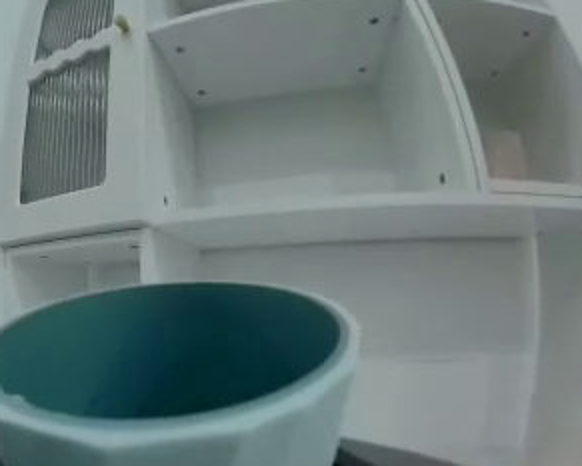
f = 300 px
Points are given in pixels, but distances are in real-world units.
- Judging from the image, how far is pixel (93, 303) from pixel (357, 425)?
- About 60.7 cm.
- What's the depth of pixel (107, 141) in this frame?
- About 36.3 cm.
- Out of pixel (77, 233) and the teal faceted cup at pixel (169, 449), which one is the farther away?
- Pixel (77, 233).
